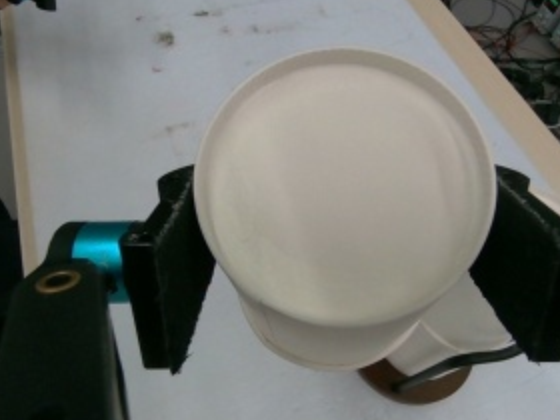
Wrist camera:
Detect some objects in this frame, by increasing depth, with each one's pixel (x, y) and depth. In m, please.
- black cable: [513, 351]; 0.239 m
- brown wooden stand: [381, 375]; 0.343 m

